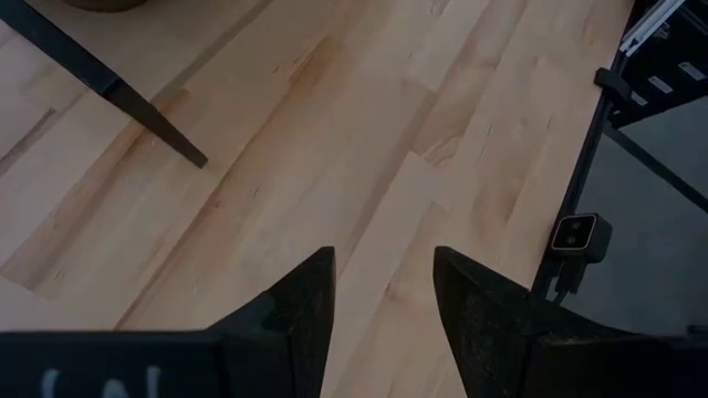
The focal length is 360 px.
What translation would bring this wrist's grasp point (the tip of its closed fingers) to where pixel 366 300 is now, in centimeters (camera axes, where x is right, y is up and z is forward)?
(-0.1, -7.4, 23.2)

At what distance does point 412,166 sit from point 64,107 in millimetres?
316

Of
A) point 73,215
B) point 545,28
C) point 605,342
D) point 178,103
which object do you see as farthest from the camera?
point 545,28

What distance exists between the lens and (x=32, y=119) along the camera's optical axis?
0.29 m

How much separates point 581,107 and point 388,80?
27.3cm

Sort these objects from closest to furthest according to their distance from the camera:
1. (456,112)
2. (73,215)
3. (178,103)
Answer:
(73,215), (178,103), (456,112)

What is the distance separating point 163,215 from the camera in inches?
11.92

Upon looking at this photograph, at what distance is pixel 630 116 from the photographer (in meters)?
0.71

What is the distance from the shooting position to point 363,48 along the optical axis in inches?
15.30

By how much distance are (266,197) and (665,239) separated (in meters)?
2.02

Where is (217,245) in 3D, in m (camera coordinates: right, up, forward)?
(-0.121, -0.038, 0.311)

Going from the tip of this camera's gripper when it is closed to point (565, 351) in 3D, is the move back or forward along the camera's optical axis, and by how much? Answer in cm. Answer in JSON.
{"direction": "back", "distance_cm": 5.9}

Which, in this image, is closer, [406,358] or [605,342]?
[605,342]

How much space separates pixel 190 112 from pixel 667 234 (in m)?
2.10

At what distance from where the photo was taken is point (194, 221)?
309 mm

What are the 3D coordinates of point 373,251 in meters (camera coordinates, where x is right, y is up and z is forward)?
(0.016, -0.048, 0.352)

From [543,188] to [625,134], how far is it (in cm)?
172.3

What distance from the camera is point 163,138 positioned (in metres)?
0.23

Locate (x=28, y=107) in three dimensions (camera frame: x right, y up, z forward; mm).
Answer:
(-266, 77, 287)

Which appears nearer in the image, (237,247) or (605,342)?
(605,342)

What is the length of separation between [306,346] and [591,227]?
39.5cm

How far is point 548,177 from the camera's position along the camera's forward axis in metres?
0.43

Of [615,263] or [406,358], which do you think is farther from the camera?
[615,263]

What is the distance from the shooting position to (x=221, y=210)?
1.041ft

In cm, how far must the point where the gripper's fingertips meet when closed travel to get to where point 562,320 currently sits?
5.4

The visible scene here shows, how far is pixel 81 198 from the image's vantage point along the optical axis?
11.30 inches

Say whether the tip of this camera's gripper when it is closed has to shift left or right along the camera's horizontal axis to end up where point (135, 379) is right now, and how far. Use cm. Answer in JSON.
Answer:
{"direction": "left", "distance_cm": 3.2}
